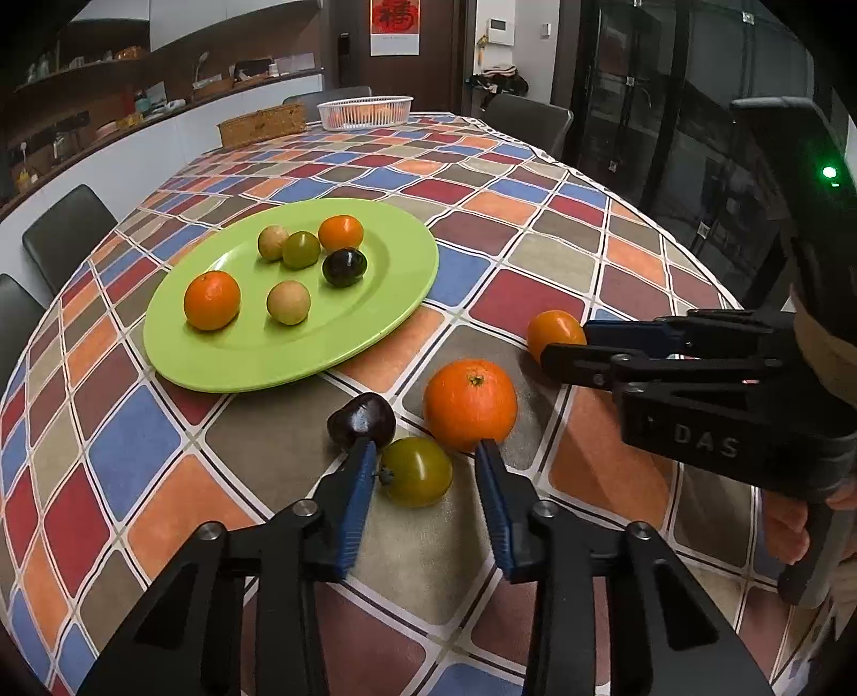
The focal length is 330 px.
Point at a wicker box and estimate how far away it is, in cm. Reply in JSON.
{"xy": [263, 125], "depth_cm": 65.8}
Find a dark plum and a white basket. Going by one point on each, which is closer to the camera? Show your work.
Dark plum: pixel (360, 419), depth ≈ 13.0 cm
White basket: pixel (366, 111), depth ≈ 64.1 cm
Compare the depths: 13.0 < 64.1
Closer to the camera: dark plum
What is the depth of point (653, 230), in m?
0.32
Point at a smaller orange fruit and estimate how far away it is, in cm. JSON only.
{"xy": [555, 332], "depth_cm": 15.8}
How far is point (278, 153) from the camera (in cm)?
53.9
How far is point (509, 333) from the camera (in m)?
0.19
